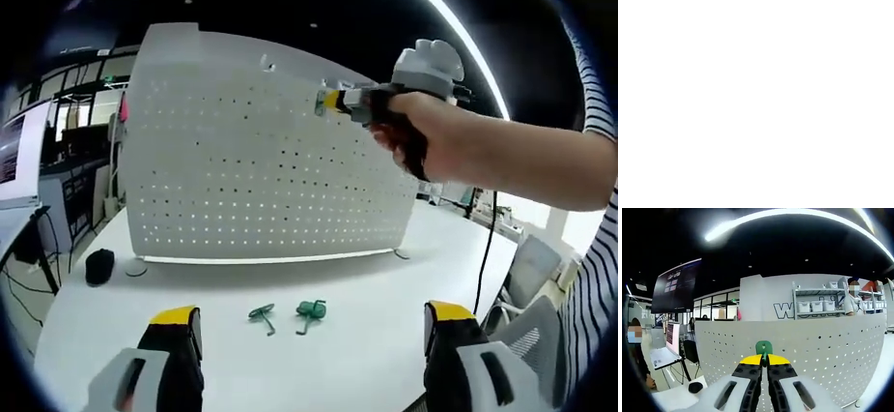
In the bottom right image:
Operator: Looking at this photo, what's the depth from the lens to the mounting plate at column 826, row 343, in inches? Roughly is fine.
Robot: 6 inches
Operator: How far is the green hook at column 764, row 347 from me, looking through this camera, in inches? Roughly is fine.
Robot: 5 inches
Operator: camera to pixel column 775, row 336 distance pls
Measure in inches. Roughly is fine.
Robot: 7 inches
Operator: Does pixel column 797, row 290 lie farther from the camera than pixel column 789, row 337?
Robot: yes
